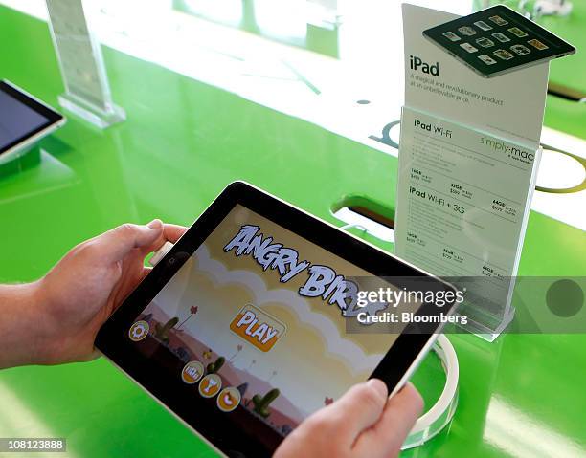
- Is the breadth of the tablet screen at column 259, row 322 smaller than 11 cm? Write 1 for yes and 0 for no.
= 0
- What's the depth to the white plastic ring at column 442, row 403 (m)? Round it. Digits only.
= 0.76
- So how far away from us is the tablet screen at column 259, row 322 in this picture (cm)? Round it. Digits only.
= 74
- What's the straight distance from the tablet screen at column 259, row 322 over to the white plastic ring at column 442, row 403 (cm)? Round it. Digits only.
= 15
